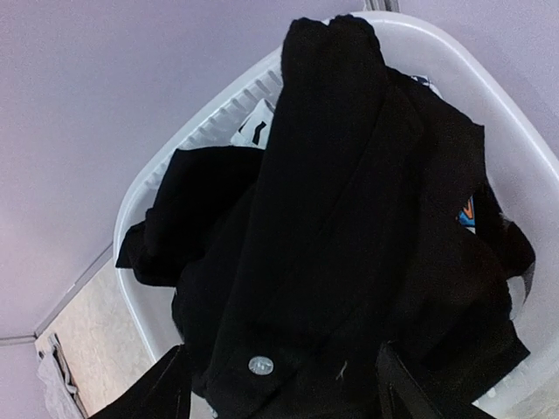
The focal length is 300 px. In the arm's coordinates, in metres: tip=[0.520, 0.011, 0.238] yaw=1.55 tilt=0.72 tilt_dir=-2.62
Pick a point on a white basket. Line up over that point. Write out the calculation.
White basket: at (522, 166)
Spot straight below the gripper: (306, 345)
Offset right in the image: about 0.127 m
Offset up in the image: about 0.085 m
Image right, in the arm's axes = (cos(yaw), sin(yaw)) = (cos(1.55), sin(1.55)) = (0.021, 1.000)
Image up, in the arm's axes = (-sin(yaw), cos(yaw)) = (-1.000, 0.021)
Move = offset right * image right + offset up * image up = 0.127 * (0.021, 1.000) + 0.085 * (-1.000, 0.021) = (-0.082, 0.129) m
Target = tip + move = (0.520, 0.011) + (-0.082, 0.129) = (0.438, 0.140) m
Length of the move = sqrt((-0.082)^2 + 0.129^2) = 0.153 m
Already lined up (within 0.02 m)? 0.153 >= 0.02, so no
